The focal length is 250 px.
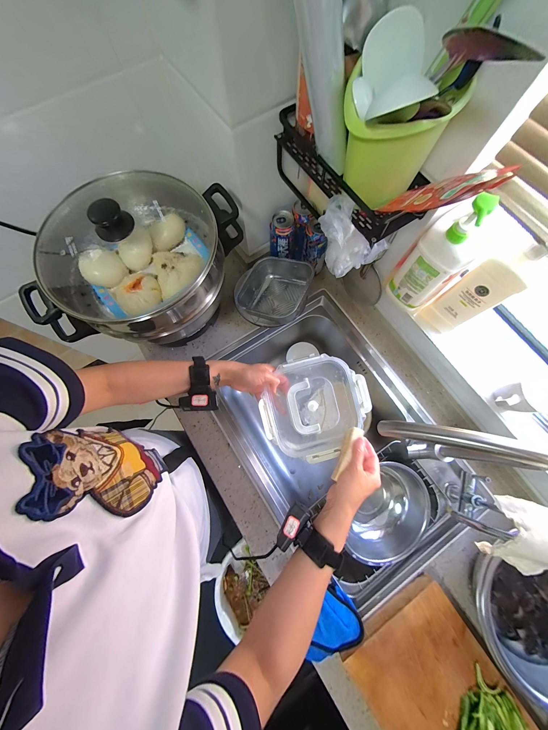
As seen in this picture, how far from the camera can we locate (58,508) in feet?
0.73

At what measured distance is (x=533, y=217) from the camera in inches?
12.58

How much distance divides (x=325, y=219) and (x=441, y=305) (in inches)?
12.21

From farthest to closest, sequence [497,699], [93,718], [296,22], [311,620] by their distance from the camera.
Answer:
[497,699], [311,620], [296,22], [93,718]

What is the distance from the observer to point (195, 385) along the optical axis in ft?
1.51

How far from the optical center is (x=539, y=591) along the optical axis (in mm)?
512

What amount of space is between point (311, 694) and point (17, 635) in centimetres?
143.0

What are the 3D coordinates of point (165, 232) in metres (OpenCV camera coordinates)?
(-0.218, -0.267, 0.498)

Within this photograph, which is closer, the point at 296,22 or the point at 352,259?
the point at 296,22

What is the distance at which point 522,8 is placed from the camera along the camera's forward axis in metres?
0.25

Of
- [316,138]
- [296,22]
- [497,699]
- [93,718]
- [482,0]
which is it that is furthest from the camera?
[497,699]

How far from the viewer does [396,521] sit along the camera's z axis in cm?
59.4

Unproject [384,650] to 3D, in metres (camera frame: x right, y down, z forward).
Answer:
(0.215, 0.554, 0.479)

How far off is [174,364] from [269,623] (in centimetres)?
40.9

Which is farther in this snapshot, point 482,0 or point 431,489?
point 431,489

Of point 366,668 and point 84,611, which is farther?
point 366,668

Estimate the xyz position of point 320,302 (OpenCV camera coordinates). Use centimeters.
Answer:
(13.8, -18.4, 72.9)

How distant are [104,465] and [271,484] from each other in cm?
41.2

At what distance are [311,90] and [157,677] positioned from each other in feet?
2.12

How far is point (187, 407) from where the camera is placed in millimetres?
464

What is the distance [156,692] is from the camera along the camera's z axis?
0.20 m

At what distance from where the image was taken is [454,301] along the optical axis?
493mm

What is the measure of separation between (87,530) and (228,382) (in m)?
0.30
